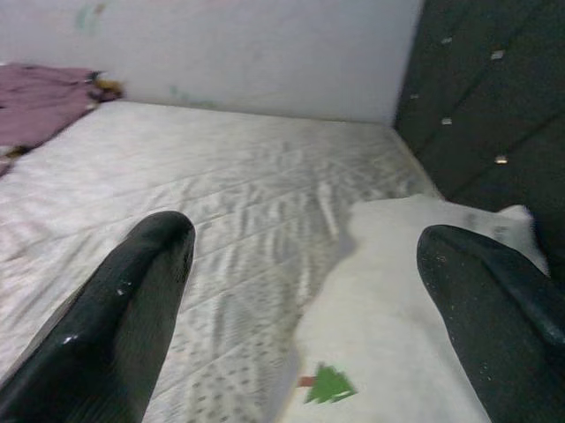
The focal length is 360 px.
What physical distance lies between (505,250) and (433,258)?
2.1 cm

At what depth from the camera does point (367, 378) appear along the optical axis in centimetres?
32.4

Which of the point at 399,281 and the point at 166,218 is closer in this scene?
the point at 166,218

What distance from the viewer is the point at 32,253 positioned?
0.62 meters

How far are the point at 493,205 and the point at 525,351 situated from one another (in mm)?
754

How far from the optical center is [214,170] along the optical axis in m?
0.94

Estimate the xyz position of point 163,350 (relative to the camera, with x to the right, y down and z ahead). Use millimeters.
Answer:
(-29, 33, 84)

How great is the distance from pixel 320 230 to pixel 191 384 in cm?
41.0

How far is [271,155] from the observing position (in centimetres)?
105.2

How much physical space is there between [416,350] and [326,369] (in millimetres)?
87

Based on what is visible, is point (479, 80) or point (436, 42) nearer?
point (479, 80)

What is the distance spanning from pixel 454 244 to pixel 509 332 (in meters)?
0.03

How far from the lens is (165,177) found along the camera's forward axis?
0.89m

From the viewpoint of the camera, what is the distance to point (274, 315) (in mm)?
564

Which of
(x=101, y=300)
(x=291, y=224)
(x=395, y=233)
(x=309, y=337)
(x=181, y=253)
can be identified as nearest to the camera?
(x=101, y=300)

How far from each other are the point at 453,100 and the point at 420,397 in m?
0.81

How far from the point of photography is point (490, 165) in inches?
28.90

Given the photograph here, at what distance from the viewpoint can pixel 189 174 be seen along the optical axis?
2.991 ft

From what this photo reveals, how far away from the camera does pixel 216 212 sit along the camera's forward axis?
0.78 metres

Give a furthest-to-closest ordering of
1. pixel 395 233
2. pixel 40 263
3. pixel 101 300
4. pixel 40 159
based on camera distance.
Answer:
pixel 40 159 → pixel 40 263 → pixel 395 233 → pixel 101 300

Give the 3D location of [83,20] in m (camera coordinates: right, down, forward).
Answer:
(-0.700, -0.658, 1.230)

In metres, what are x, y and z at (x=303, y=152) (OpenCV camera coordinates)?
(0.052, -0.179, 1.089)
